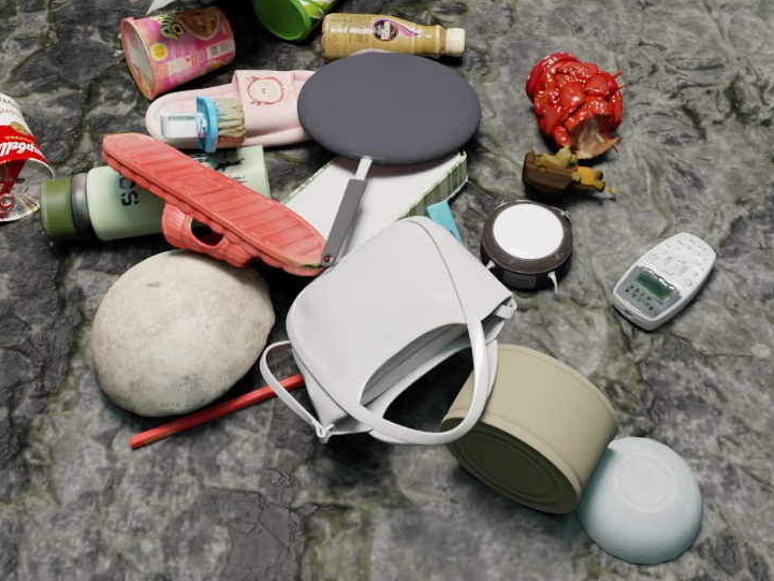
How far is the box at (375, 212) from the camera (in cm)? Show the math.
Opposite edges: (315, 228), (463, 151)
True size ≈ 17.2 cm
Size in the image = √((463 − 315)² + (228 − 151)²) = 167 px
Focal length ≈ 990 px
Distance from the camera = focal length × true size ÷ size in the image = 990 × 17.2 ÷ 167 = 102.0 cm
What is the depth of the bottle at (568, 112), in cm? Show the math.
Opposite edges: (575, 56), (576, 156)
True size ≈ 10.8 cm
Size in the image = √((576 − 575)² + (156 − 56)²) = 100 px
Distance from the camera = focal length × true size ÷ size in the image = 990 × 10.8 ÷ 100 = 106.9 cm
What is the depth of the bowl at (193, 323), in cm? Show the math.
Opposite edges: (92, 324), (274, 324)
True size ≈ 16.6 cm
Size in the image = 274 − 92 = 182 px
Distance from the camera = focal length × true size ÷ size in the image = 990 × 16.6 ÷ 182 = 90.3 cm
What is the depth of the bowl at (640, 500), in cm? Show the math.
Opposite edges: (640, 437), (640, 564)
True size ≈ 10.5 cm
Size in the image = 564 − 437 = 127 px
Distance from the camera = focal length × true size ÷ size in the image = 990 × 10.5 ÷ 127 = 81.9 cm
